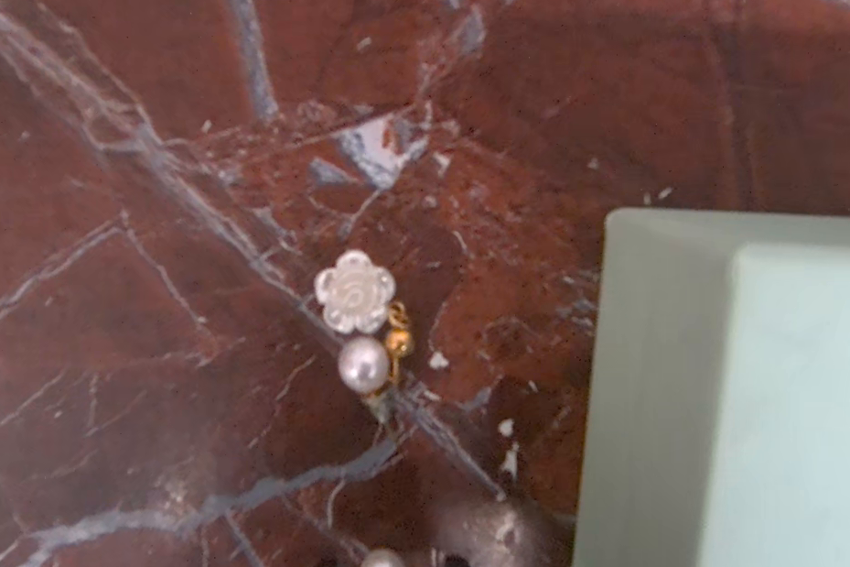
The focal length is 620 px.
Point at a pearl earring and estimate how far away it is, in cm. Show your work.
Position in the image: (354, 288)
Opposite edges: (346, 252), (387, 390)
Apparent size = sqrt((387 - 346)**2 + (390 - 252)**2) = 144 px
Physical size ~ 2.1 cm
Depth = focal length * physical size / apparent size = 620 * 2.1 / 144 = 9.0 cm
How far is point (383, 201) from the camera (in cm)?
9.5
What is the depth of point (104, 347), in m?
0.098
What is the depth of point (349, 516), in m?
0.103
